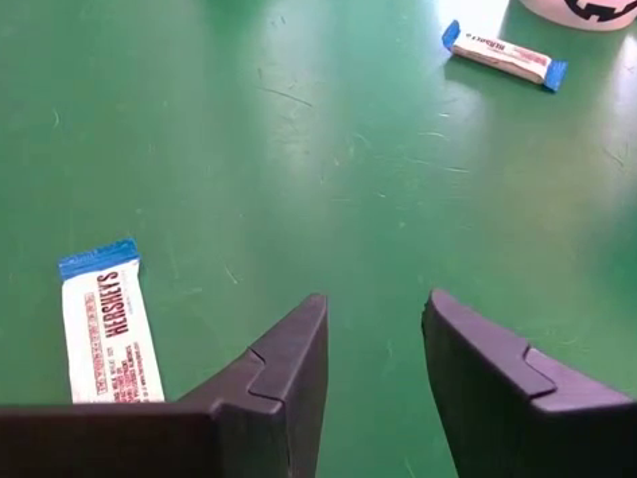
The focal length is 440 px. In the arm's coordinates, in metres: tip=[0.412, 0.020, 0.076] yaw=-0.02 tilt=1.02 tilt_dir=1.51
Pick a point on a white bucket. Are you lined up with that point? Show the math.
White bucket: pixel (587, 19)
Where the gripper would land if lowered vertically: (354, 409)
Gap right in the picture ≈ 0.202 m
Gap up in the picture ≈ 0.315 m
Picture right, in the arm's axes = (cos(yaw), sin(yaw)) = (cos(-0.02), sin(-0.02)) = (1.000, -0.020)
Picture up, in the arm's axes = (-sin(yaw), cos(yaw)) = (0.020, 1.000)
Move = gap right × picture right + gap up × picture up = 0.202 × (1.000, -0.020) + 0.315 × (0.020, 1.000) = (0.208, 0.311) m
Goal = tip + move = (0.412, 0.020) + (0.208, 0.311) = (0.620, 0.331) m
Length of the move = √(0.208² + 0.311²) = 0.374 m
Lined up (within 0.02 m)? 0.374 ≥ 0.02, so no
